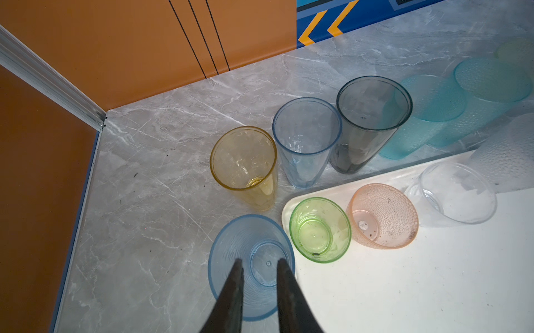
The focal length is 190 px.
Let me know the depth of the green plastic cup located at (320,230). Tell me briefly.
Approximately 29.7 cm.
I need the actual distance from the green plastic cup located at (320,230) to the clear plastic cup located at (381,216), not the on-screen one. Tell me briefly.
Roughly 9.1 cm.
